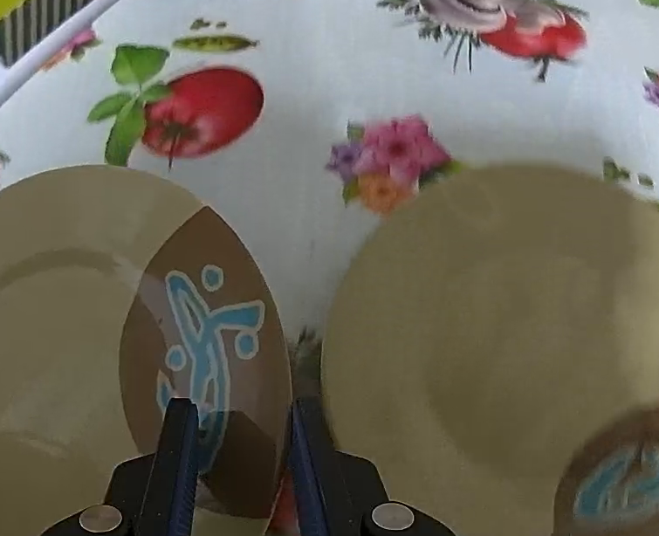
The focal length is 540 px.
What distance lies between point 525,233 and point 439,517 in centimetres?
10.3

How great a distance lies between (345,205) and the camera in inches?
8.56

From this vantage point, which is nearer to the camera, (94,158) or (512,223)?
(512,223)

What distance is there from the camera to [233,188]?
0.229m

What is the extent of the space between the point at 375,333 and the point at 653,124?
177mm

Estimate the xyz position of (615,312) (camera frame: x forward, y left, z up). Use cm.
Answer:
(17.2, -10.3, -1.5)

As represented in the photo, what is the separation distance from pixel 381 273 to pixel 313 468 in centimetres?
9.6

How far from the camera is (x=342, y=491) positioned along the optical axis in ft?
0.290

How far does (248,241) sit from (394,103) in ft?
0.315

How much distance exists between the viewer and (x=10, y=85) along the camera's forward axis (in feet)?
1.043

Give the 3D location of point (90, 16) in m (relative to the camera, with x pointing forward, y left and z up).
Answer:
(0.346, 0.174, 0.194)

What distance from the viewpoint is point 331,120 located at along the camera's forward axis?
0.241 meters

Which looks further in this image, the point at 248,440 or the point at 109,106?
the point at 109,106

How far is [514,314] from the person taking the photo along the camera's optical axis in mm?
178

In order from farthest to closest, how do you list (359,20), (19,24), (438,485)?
(19,24) > (359,20) > (438,485)

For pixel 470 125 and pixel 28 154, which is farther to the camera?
pixel 28 154

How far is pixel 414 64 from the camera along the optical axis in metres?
0.254

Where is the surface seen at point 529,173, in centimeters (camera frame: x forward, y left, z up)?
(19.3, -7.7, 3.5)

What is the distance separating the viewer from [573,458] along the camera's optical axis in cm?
15.0

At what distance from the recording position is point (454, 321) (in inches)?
7.03

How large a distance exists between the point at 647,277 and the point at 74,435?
0.197 m

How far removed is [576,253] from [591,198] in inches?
0.89

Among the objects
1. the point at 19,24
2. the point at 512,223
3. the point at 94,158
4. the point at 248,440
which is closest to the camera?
the point at 248,440
